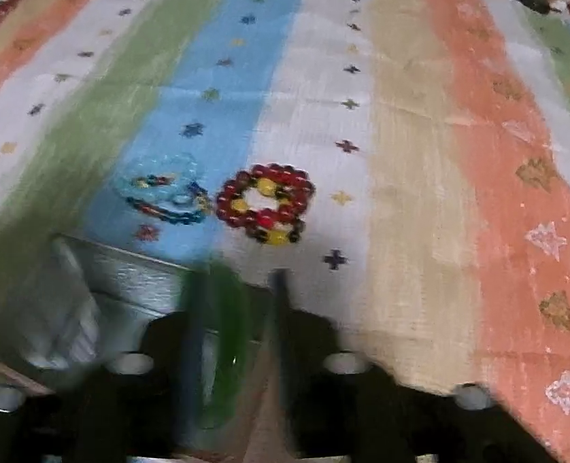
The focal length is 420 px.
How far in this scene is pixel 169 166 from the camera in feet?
1.142

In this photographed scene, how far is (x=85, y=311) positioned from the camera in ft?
0.846

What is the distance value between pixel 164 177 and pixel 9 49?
38.6cm

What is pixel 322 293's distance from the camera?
0.282 meters

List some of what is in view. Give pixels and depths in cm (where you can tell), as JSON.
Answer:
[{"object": "box", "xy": [138, 286], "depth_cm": 24.7}, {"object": "blurred green bangle", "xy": [223, 340]}]

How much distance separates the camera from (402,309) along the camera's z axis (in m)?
0.274

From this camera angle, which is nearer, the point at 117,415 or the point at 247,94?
the point at 117,415

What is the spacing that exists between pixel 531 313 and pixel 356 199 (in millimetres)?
167

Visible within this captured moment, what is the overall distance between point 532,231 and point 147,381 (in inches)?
13.49

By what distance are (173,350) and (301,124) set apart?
1.054 ft

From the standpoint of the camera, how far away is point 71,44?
18.48 inches

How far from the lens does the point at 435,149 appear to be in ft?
1.194

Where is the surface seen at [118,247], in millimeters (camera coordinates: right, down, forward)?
(-126, 14, 300)

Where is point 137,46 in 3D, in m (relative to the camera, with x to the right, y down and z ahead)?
(-0.184, -0.231, 0.464)

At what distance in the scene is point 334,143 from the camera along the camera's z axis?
0.364 m

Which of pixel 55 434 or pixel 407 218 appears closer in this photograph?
pixel 55 434

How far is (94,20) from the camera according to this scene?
50.6cm

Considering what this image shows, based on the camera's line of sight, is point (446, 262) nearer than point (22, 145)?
Yes
